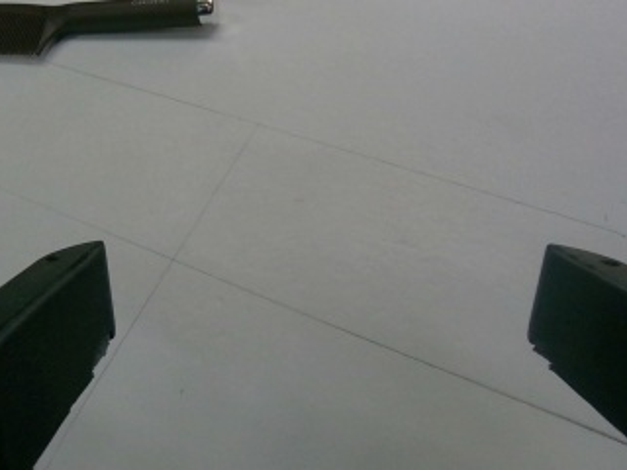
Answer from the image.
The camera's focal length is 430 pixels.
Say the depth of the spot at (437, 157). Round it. 23 cm
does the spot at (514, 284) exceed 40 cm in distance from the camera No
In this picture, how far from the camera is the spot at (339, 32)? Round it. 28 cm
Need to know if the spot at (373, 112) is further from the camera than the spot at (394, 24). No
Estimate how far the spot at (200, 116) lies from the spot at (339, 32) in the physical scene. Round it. 11 cm
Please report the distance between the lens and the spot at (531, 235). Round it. 21 cm
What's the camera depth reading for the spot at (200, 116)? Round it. 24 cm
